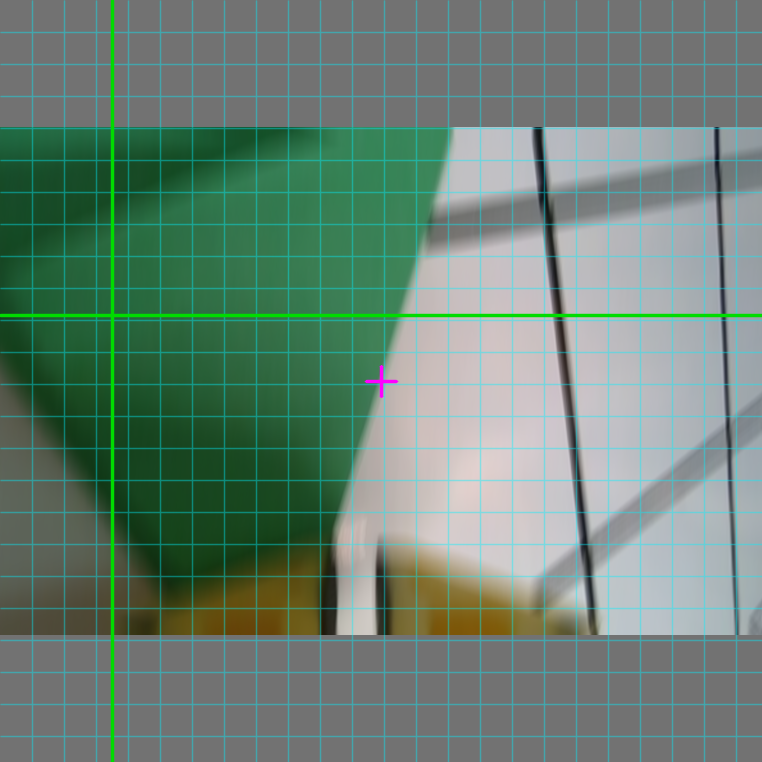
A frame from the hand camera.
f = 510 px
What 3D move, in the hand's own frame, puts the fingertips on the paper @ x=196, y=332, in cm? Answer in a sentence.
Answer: In the end effector's own frame, reaching the paper @ x=196, y=332 takes a move of 2.5 centimetres left, 4.5 centimetres up and 0.6 centimetres forward.
